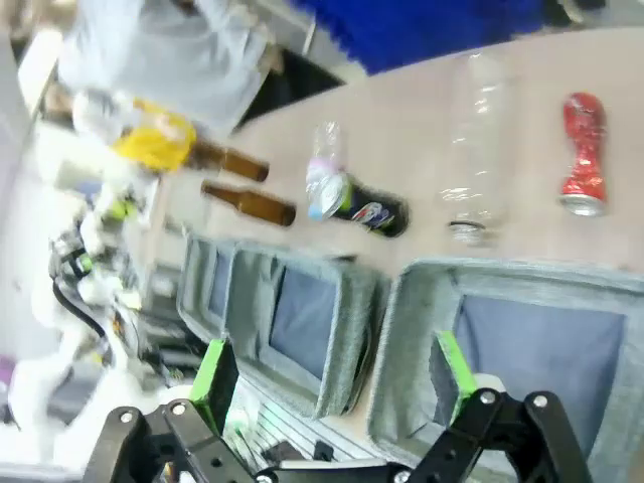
Query: What's the distance to the spot at <564, 308> from the camera position?
Result: The depth is 310 mm.
Query: Which is farther out, the spot at <327, 81> or the spot at <555, 375>?
Result: It's the spot at <327, 81>.
Query: Which one is more distant from the lens: the spot at <518, 240> or the spot at <610, 316>?
Result: The spot at <518, 240>, by depth.
Query: Let me know the depth of the spot at <306, 134>.
Result: I'd estimate 763 mm.
Query: The spot at <603, 349> to the spot at <610, 316>, how far?
Result: Just about 33 mm.
